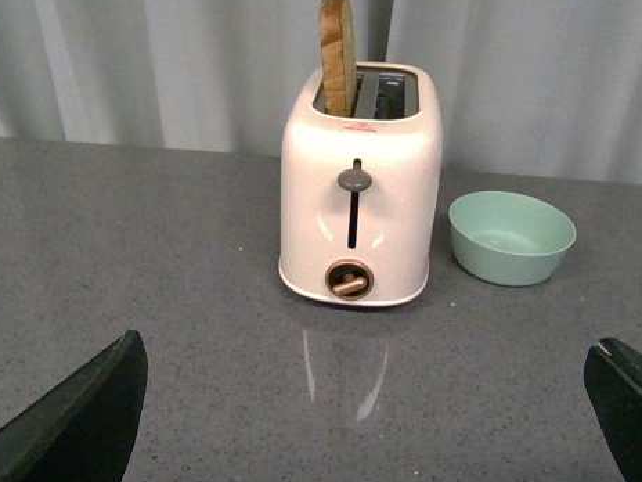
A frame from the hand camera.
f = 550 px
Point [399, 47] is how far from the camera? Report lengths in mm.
The camera is 656mm from point [399, 47].
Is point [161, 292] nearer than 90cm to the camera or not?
Yes.
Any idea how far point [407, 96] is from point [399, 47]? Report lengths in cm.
Just about 18.6cm.
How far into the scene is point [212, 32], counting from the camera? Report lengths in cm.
68.6cm.
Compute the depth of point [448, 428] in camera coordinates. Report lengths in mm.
I'd estimate 383mm.
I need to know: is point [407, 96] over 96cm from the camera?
No.
